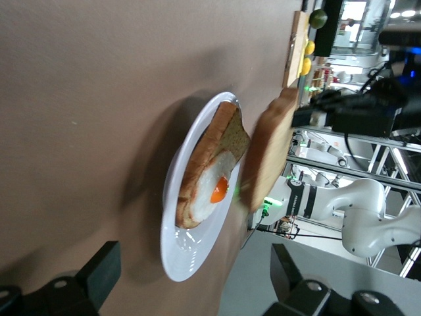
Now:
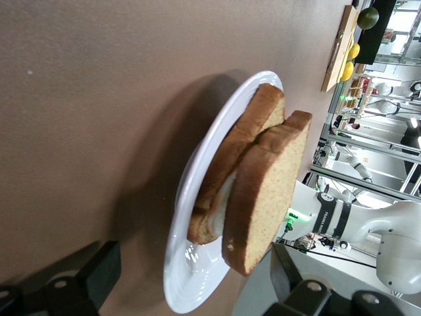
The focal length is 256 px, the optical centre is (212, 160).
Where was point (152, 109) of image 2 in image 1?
[143, 131]
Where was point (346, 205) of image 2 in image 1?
[312, 187]
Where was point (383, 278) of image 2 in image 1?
[347, 247]
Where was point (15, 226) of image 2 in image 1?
[69, 217]
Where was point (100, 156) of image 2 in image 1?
[112, 167]
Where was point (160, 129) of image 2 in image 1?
[149, 143]
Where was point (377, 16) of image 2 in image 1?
[325, 17]
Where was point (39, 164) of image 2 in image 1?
[79, 176]
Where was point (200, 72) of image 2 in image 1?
[174, 98]
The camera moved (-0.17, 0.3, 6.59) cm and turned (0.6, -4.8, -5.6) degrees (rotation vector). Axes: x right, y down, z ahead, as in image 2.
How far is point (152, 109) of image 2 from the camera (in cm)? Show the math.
Same point in image 1: (143, 131)
Lens distortion: small
Corrected for the turn = (143, 131) rotated by (-0.6, 4.8, 5.6) degrees = (169, 129)
Parallax in y = 129 − 109 = 20 px
Pixels from centre = 129 − 160 = -31 px
Depth = (focal length × move down − pixels from centre × move ahead) / parallax = (256 × 0.3 − (-31) × 6.59) / 20 = (76.8 − (-204.29)) / 20 = 281.09 / 20 = 14.1 cm
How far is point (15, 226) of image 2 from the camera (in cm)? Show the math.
Same point in image 1: (69, 217)
Lens distortion: small
Corrected for the turn = (69, 217) rotated by (-0.6, 4.8, 5.6) degrees = (91, 205)
Parallax in x = 91 − 15 = 76 px
Pixels from centre = 91 − 212 = -121 px
Depth = (focal length × move right − pixels from centre × move ahead) / parallax = (256 × (-0.17) − (-121) × 6.59) / 76 = (-43.52 − (-797.39)) / 76 = 753.87 / 76 = 9.9 cm
